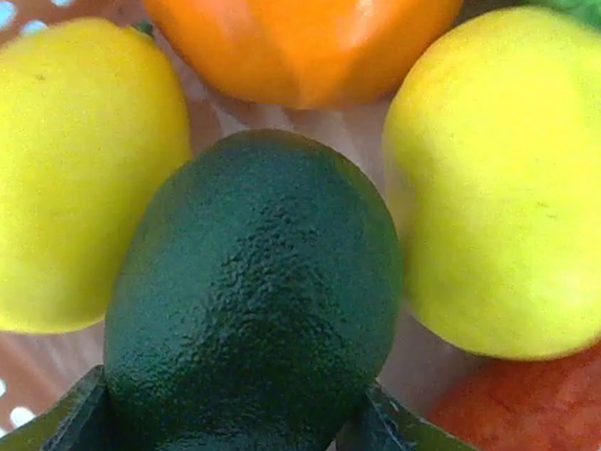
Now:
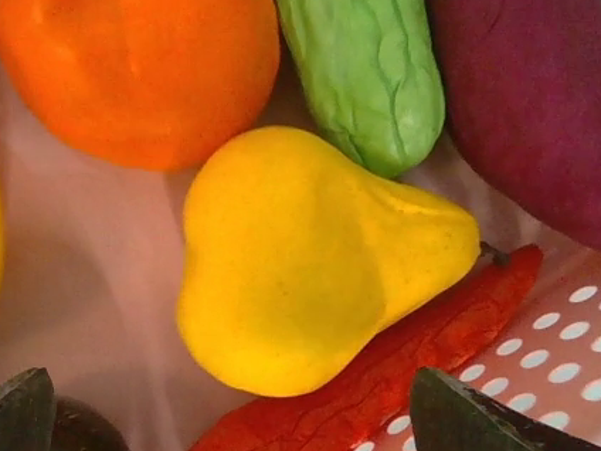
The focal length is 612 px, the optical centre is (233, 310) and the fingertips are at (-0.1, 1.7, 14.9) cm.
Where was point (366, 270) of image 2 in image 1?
out of view
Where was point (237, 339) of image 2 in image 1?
[485, 288]
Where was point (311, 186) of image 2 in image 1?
[566, 72]
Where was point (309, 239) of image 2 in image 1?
[574, 141]
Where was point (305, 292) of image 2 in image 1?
[578, 213]
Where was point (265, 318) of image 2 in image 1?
[526, 254]
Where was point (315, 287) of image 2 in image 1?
[591, 203]
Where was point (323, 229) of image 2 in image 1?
[591, 125]
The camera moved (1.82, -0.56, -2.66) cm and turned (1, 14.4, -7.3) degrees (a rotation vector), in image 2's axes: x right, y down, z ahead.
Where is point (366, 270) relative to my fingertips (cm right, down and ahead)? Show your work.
Match in image 1: out of view, so can't triangulate
Depth ≈ 16.4 cm
Right of the camera = (x - centre x) · depth / focal length = (366 - 233) · 16.4 / 612 = 3.6 cm
Down from the camera = (y - centre y) · depth / focal length = (270 - 310) · 16.4 / 612 = -1.1 cm
Offset = (right, down, depth) - fingertips = (3.6, -1.1, 16.4) - (-0.1, 1.7, 14.9) = (3.7, -2.8, 1.5) cm
Between the fingers? no
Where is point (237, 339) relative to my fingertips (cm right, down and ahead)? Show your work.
Match in image 1: (485, 288)
Lens distortion: small
Without the rotation = (485, 288) rotated by (-1, -14.4, 7.3) degrees = (319, 320)
Disparity in x = 319 - 237 = 82 px
Pixels from centre = 319 - 233 = 86 px
Depth = (focal length · move right - pixels from centre · move ahead) / disparity = (612 · 1.82 - 86 · (-2.66)) / 82 = (1113.84 - (-228.76)) / 82 = 1342.6 / 82 = 16.4 cm
Right of the camera = (x - centre x) · depth / focal length = (237 - 233) · 16.4 / 612 = 0.1 cm
Down from the camera = (y - centre y) · depth / focal length = (339 - 310) · 16.4 / 612 = 0.8 cm
Offset = (right, down, depth) - fingertips = (0.1, 0.8, 16.4) - (-0.1, 1.7, 14.9) = (0.2, -0.9, 1.5) cm
Between the fingers? no
